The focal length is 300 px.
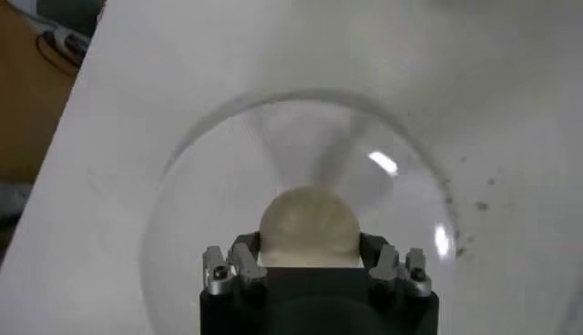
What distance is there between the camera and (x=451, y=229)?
1.038ft

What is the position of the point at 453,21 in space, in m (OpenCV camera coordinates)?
(0.168, -0.157, 0.314)

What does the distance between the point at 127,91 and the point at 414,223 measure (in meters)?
0.328

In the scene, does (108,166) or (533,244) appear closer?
(108,166)

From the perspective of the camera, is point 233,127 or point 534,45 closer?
point 233,127

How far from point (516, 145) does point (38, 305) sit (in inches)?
21.22

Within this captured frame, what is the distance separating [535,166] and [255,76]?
1.066ft

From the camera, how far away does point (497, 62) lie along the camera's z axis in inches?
12.63

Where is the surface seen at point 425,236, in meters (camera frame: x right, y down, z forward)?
(0.140, 0.072, 0.319)

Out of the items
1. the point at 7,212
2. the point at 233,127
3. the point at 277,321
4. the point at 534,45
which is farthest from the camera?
the point at 7,212

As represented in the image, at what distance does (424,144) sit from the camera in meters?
0.322

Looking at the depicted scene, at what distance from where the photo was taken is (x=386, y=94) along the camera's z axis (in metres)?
0.316

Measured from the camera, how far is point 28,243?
0.303m

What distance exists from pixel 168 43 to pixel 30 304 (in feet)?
0.998

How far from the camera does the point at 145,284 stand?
30.7 centimetres

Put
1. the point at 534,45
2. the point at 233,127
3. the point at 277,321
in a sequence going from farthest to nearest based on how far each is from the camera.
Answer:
the point at 534,45 → the point at 233,127 → the point at 277,321

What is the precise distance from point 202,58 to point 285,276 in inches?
9.41

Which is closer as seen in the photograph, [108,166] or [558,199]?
[108,166]

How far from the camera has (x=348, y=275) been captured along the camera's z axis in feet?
0.525

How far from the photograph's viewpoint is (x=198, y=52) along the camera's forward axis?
0.302 m

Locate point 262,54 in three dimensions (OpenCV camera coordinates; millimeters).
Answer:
(-33, -118, 306)

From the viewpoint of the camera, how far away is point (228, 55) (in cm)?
30.4

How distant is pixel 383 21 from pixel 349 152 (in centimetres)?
14.2
